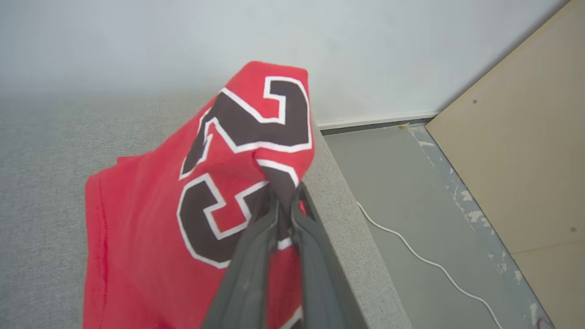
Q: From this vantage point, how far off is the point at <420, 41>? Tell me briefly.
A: I'd say 48.4 cm.
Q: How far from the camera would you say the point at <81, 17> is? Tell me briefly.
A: 27.7 cm, roughly.
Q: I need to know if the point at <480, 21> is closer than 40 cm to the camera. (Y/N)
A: N
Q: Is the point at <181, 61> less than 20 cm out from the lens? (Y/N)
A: N
